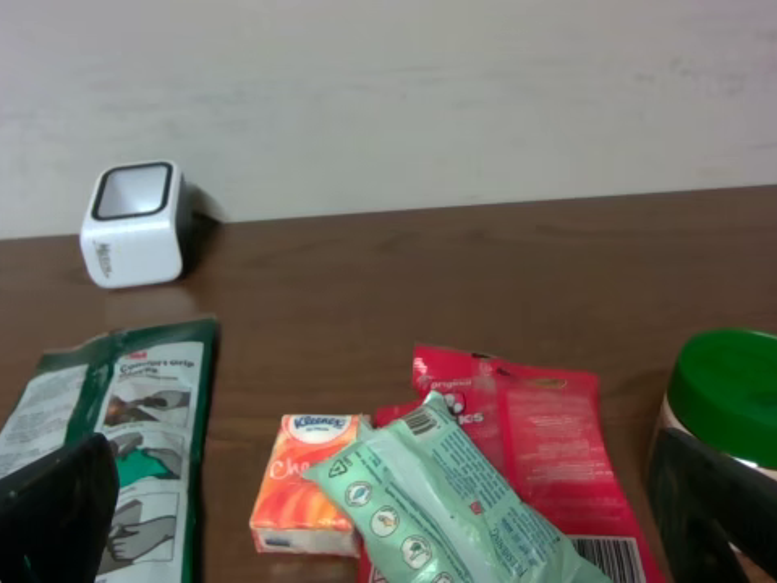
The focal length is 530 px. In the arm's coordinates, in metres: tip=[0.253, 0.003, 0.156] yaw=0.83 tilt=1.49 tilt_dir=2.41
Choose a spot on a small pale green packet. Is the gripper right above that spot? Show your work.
Small pale green packet: at (450, 528)
Spot straight below the gripper: below the picture
Error right in the picture ≈ 0.017 m
Error up in the picture ≈ 0.070 m
Picture right, in the arm's axes = (cos(yaw), sin(yaw)) = (cos(0.83), sin(0.83)) = (0.675, 0.738)
Picture up, in the arm's axes = (-sin(yaw), cos(yaw)) = (-0.738, 0.675)
Move = error right * picture right + error up * picture up = 0.017 * (0.675, 0.738) + 0.070 * (-0.738, 0.675) = (-0.040, 0.060) m
Goal = tip + move = (0.253, 0.003) + (-0.040, 0.060) = (0.213, 0.063) m
Distance to move = sqrt((-0.040)^2 + 0.060^2) = 0.072 m
Lined up (within 0.02 m)? 0.072 >= 0.02, so no
